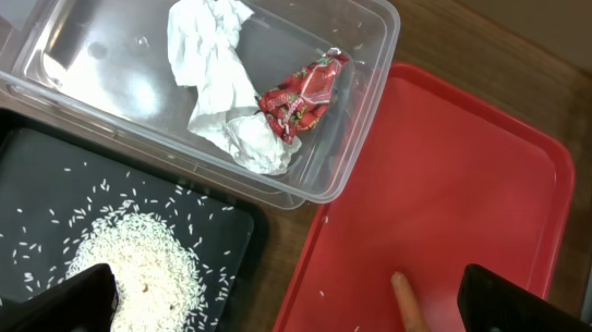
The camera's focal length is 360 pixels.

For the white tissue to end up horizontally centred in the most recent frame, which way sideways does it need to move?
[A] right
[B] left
[A]
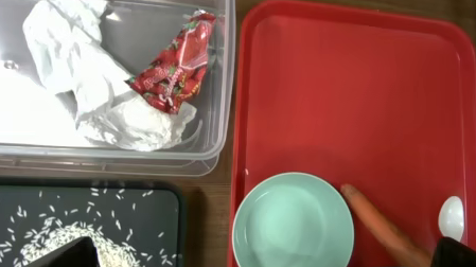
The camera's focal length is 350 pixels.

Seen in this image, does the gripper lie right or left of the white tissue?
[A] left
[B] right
[B]
